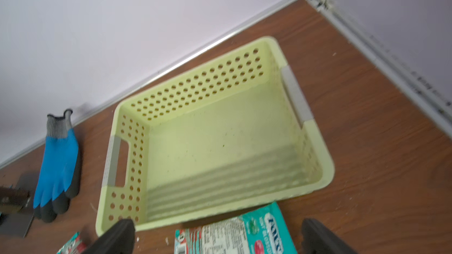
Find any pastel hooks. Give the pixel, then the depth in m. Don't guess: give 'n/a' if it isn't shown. n/a
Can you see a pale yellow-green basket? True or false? True.
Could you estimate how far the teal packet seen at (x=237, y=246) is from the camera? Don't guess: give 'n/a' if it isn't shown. 0.226 meters.
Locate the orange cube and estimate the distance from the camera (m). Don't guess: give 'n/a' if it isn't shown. n/a
